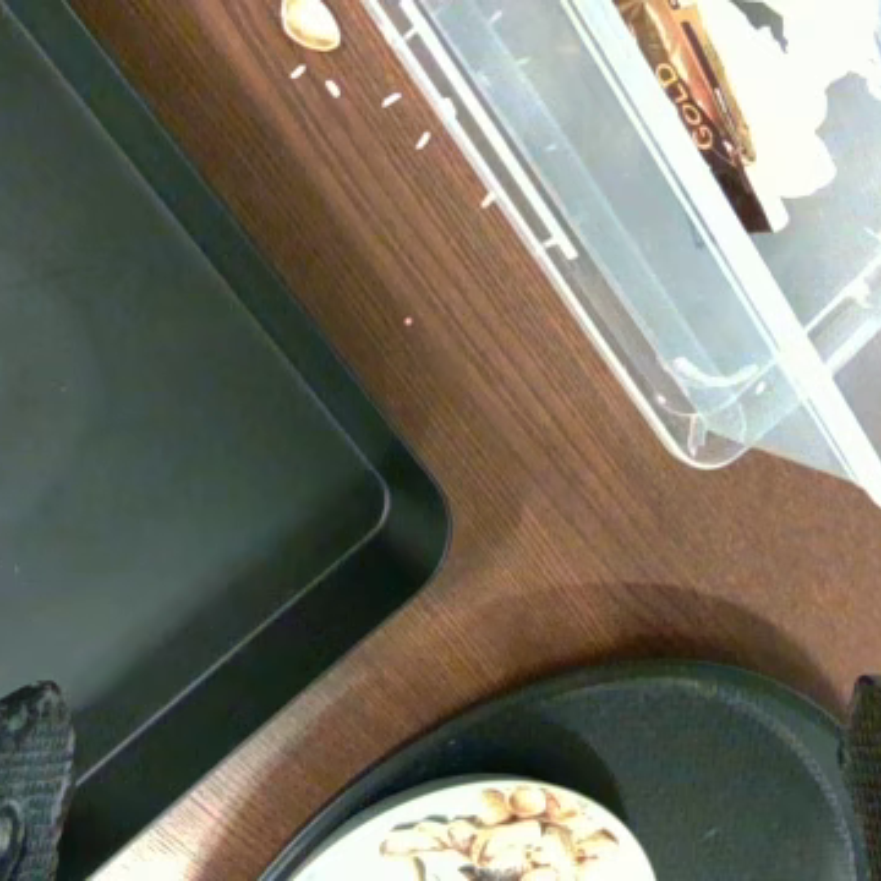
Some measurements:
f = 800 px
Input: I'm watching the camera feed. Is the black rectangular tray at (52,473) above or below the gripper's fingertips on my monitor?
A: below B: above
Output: B
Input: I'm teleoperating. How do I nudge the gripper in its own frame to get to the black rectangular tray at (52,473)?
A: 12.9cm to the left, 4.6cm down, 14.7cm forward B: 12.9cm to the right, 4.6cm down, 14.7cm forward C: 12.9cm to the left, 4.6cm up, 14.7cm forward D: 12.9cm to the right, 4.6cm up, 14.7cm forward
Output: A
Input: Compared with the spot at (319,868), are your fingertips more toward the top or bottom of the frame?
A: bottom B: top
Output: B
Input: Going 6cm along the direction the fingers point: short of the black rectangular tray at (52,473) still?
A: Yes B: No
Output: A
